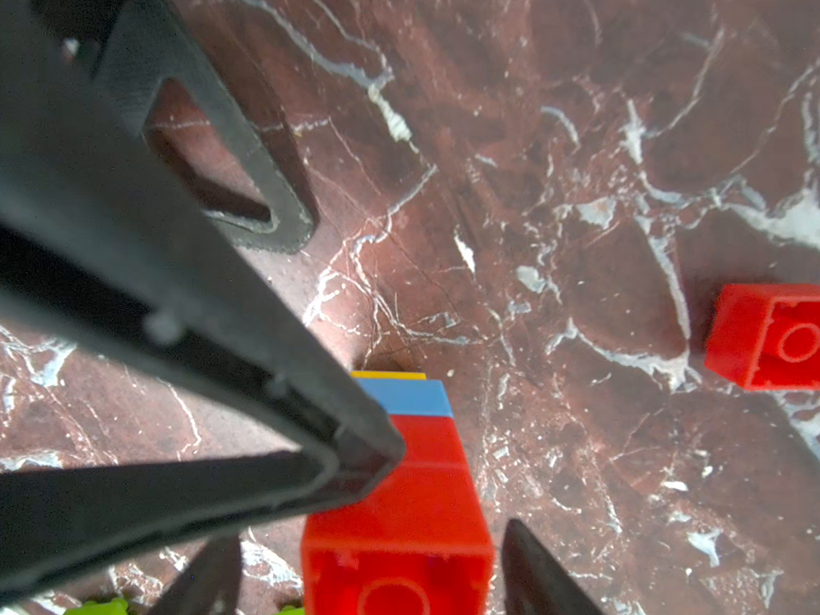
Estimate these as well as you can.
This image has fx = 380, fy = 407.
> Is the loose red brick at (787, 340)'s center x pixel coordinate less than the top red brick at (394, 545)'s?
No.
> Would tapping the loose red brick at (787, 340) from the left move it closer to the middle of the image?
No.
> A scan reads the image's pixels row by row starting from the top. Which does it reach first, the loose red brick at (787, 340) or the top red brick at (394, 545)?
The loose red brick.
